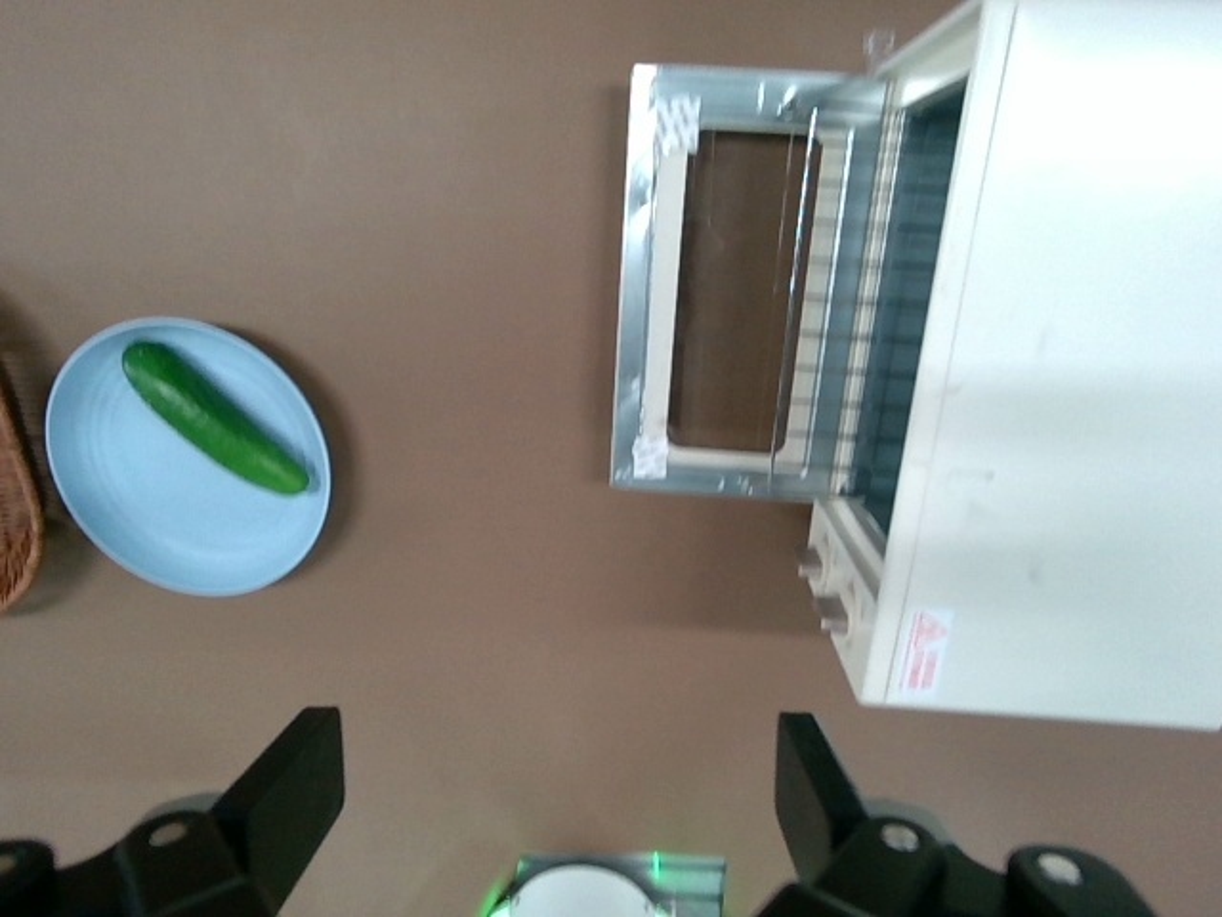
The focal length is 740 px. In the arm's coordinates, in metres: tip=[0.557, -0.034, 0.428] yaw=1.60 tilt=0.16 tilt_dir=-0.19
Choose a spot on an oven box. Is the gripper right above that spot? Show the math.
Oven box: at (1070, 383)
Going straight down, the gripper lands at: (627, 375)
Error right in the image: about 0.219 m
Error up in the image: about 0.026 m
Image right, in the arm's axes = (cos(yaw), sin(yaw)) = (cos(1.60), sin(1.60)) = (-0.029, 1.000)
Image up, in the arm's axes = (-sin(yaw), cos(yaw)) = (-1.000, -0.029)
Move = error right * image right + error up * image up = 0.219 * (-0.029, 1.000) + 0.026 * (-1.000, -0.029) = (-0.032, 0.218) m
New position = tip + move = (0.557, -0.034) + (-0.032, 0.218) = (0.525, 0.184) m
Distance to move = sqrt((-0.032)^2 + 0.218^2) = 0.220 m
Lined up (within 0.02 m)? 0.220 >= 0.02, so no
